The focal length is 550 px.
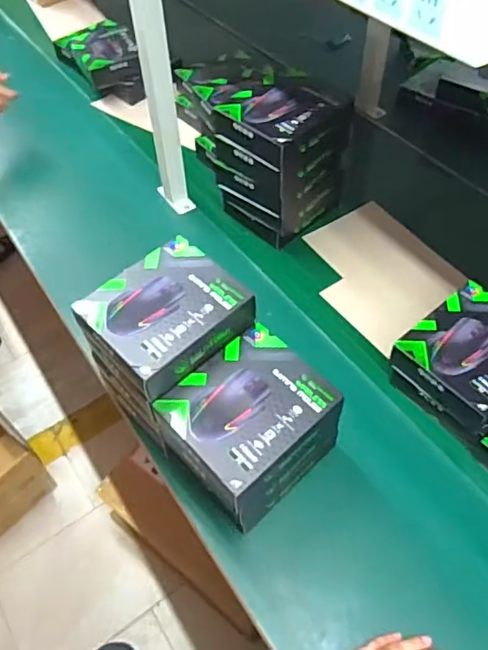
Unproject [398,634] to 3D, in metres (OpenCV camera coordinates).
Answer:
(0.181, 0.361, 0.661)

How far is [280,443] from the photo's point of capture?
648mm

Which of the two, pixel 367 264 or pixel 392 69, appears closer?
pixel 367 264

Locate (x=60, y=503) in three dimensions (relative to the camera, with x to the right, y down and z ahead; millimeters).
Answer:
(-486, 471, 1479)

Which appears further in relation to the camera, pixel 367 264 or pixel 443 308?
pixel 367 264

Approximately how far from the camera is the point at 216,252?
1080 millimetres

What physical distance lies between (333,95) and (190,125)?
43.0 centimetres

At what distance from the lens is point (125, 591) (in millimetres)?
1371

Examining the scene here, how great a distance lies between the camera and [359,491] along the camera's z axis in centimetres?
80.4

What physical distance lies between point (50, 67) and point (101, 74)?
0.721 ft

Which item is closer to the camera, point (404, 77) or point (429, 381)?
point (429, 381)

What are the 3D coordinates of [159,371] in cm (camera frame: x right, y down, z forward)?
(-10.2, 5.6, 66.6)

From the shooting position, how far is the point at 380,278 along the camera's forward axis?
96.1cm

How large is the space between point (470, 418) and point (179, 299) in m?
0.424

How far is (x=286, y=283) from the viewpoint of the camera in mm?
1002

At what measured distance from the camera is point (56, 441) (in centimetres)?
158.4

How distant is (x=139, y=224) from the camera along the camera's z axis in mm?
1120

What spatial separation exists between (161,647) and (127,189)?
103.3 cm

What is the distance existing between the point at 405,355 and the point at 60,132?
1.014m

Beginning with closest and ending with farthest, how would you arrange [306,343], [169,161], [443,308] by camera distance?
[443,308], [306,343], [169,161]

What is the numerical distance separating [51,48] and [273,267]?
968mm

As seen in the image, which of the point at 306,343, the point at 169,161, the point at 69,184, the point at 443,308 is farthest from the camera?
the point at 69,184

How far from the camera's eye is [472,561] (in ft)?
2.383
